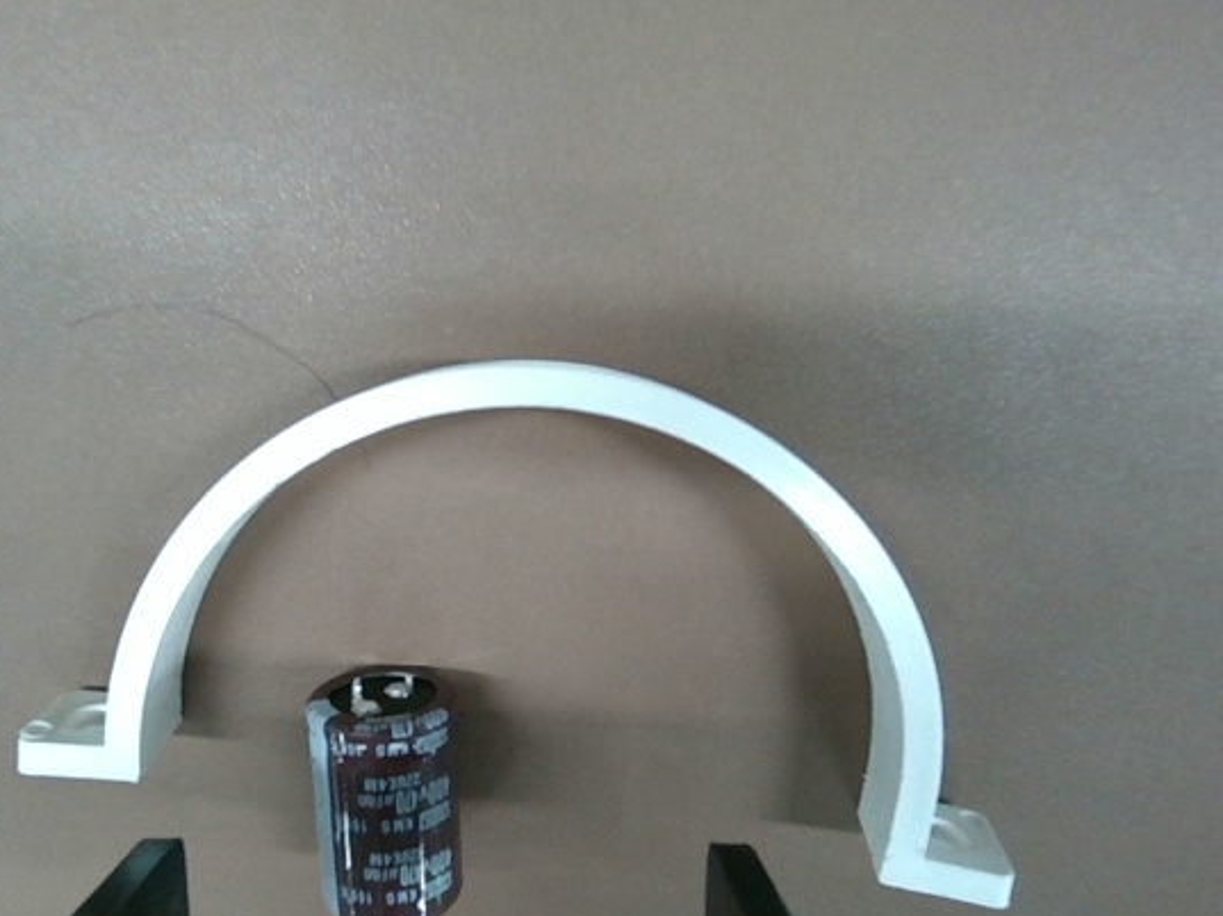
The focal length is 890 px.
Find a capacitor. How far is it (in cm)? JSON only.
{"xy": [381, 723], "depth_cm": 16.7}
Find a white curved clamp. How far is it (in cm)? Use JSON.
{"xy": [932, 848], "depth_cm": 17.3}
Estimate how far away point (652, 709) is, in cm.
19.1
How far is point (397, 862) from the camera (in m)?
0.172
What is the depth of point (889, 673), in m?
0.165
